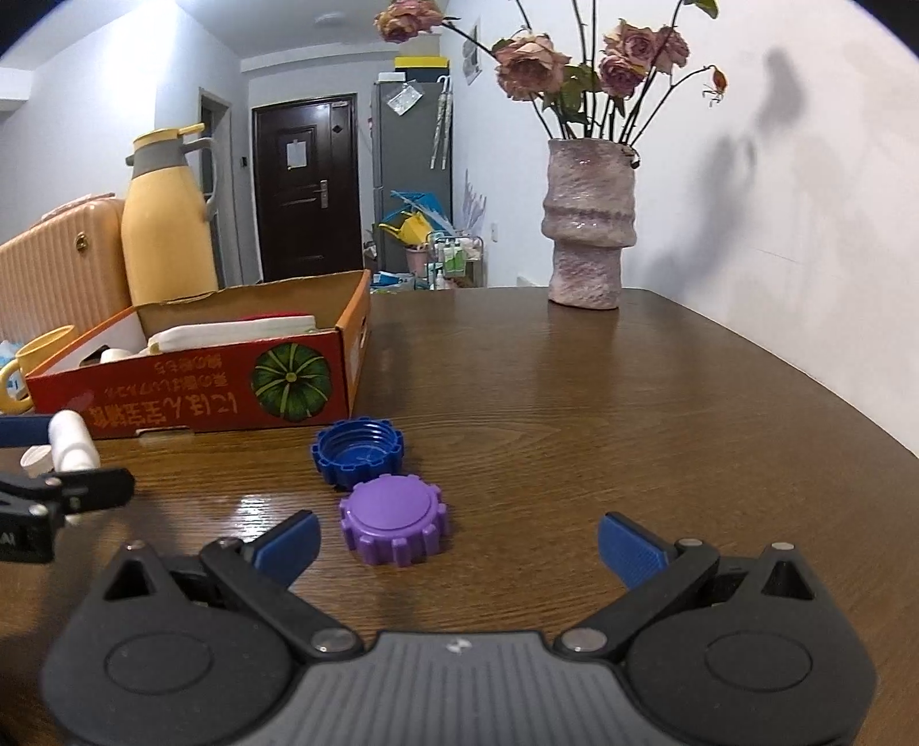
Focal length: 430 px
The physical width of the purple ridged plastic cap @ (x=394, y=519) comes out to 5 centimeters.
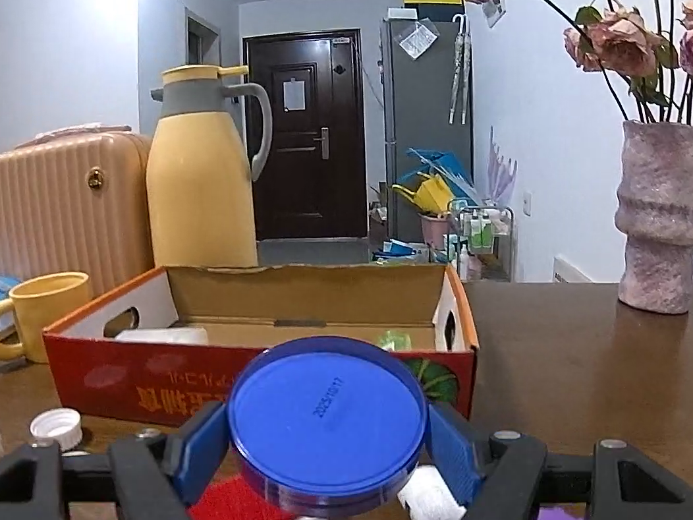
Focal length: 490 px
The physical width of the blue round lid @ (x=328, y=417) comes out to 6 centimeters.
